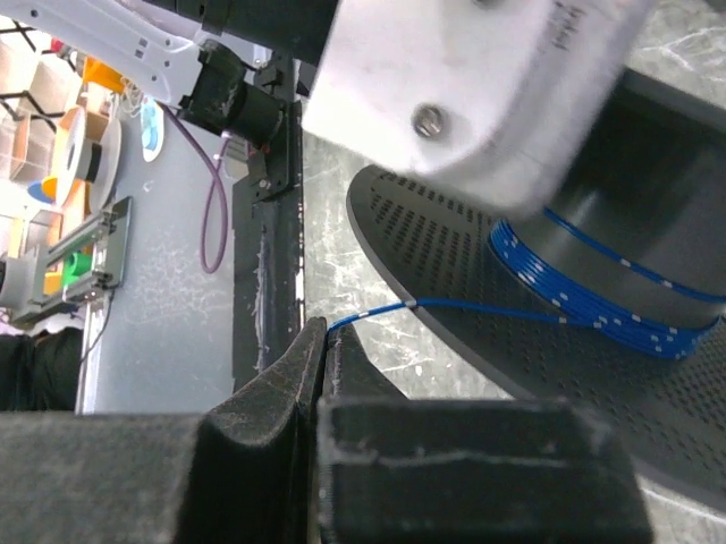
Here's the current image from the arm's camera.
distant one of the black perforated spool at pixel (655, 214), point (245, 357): point (245, 357)
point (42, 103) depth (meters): 2.513
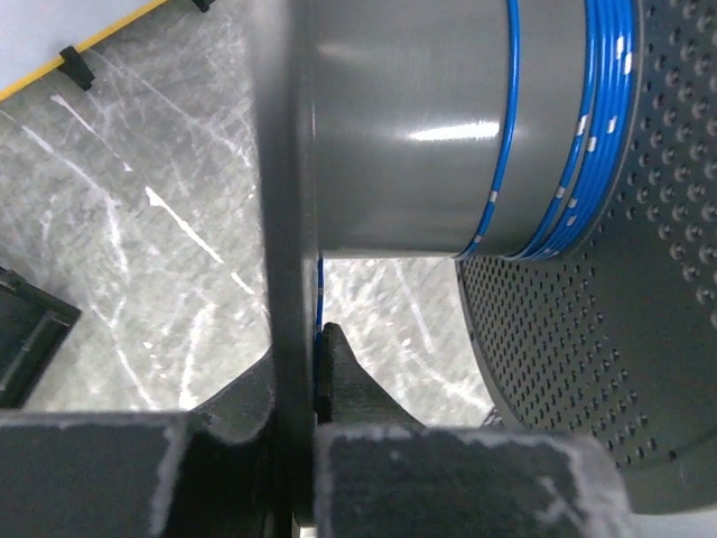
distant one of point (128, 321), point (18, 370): point (128, 321)
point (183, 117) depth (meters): 0.470
